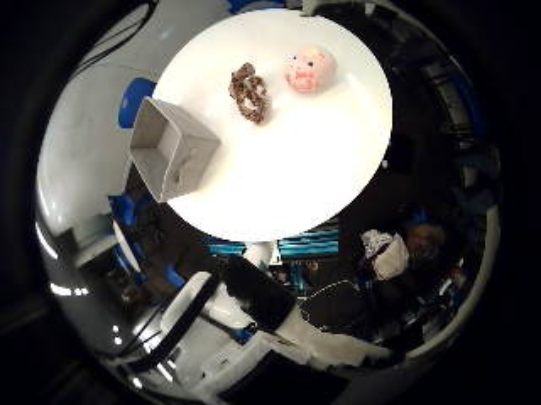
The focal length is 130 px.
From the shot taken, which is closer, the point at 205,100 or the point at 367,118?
the point at 367,118

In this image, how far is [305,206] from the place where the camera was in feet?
1.20

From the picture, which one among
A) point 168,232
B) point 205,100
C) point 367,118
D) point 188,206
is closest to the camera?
point 367,118

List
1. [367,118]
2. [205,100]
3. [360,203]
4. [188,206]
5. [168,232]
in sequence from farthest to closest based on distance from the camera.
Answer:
[168,232], [360,203], [188,206], [205,100], [367,118]

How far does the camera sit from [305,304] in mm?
1460

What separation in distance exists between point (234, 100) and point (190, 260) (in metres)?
2.59

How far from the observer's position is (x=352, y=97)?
244mm

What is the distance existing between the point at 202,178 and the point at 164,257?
10.668 feet

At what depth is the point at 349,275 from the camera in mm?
1191

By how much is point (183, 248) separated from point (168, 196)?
2.25 m

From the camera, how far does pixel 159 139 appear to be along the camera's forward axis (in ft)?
1.44

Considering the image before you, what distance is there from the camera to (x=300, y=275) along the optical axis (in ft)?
1.86

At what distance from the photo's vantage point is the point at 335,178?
322mm

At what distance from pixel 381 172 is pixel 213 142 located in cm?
122.7

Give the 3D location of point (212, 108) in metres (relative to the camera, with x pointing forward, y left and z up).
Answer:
(0.360, 0.192, 0.316)

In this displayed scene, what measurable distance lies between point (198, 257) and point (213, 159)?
211.3 cm

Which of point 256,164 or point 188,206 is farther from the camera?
point 188,206

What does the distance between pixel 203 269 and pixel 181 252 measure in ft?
1.83

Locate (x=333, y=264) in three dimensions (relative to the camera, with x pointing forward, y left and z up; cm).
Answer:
(114.6, -68.3, -66.7)

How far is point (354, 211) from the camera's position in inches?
38.78

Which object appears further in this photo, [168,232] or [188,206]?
[168,232]

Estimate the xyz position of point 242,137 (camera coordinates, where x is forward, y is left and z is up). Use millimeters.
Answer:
(363, 77, 191)

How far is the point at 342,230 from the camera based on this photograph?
1049 mm
